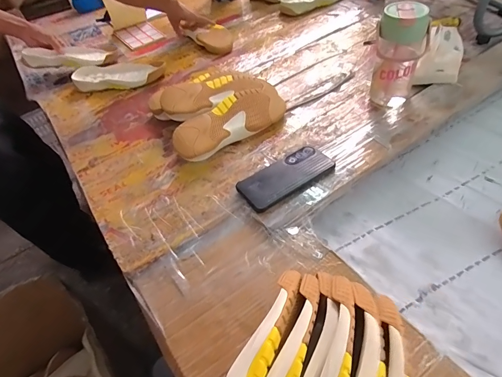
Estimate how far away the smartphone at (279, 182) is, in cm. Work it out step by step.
Edge pixels: (245, 200), (321, 152)
Physical size across the view ≈ 15.6 cm
Size in pixels = √((321 − 245)² + (200 − 152)²) = 90 px
Focal length ≈ 340 px
Depth = focal length × physical size / size in pixels = 340 × 15.6 / 90 = 58.9 cm
